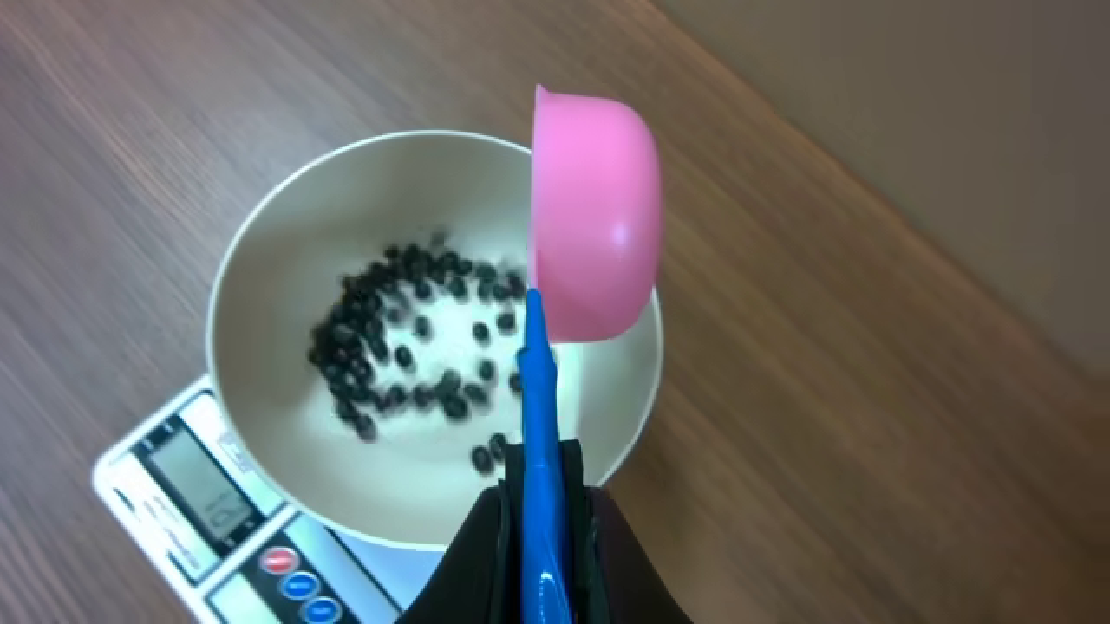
Check the length of the display.
A: 1.2 cm
B: 2.5 cm
C: 5.0 cm
Answer:
C
Tell me: the pink scoop or the blue handle, which is nearer the camera?
A: the blue handle
B: the pink scoop
Answer:
A
